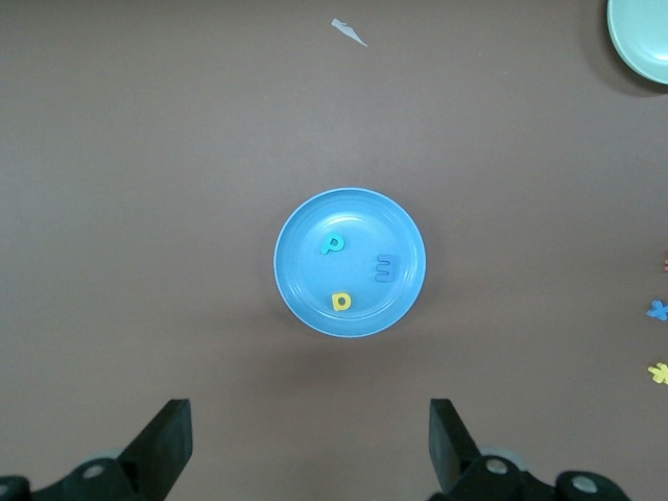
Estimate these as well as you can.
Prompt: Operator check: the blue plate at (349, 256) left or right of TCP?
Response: right

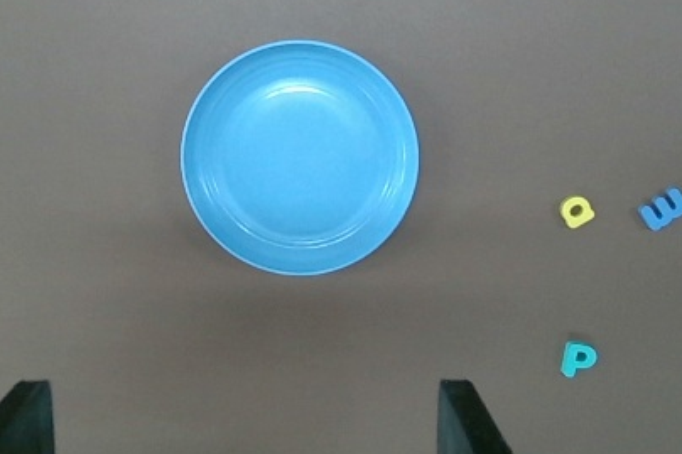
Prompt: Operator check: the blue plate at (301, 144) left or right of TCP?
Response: right

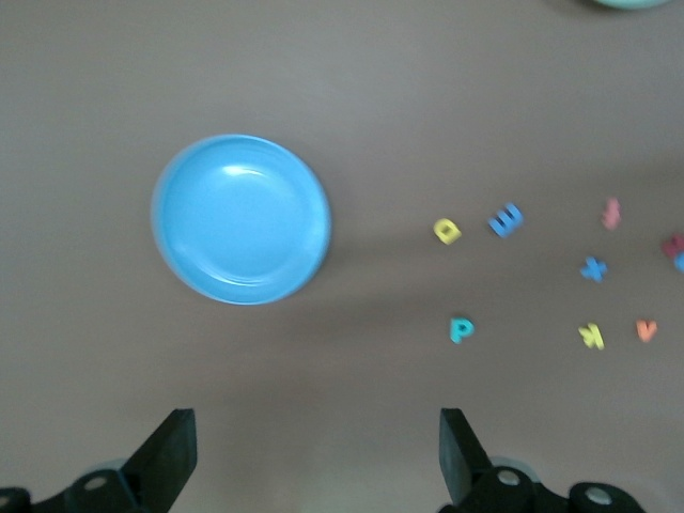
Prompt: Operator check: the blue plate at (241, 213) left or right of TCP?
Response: left

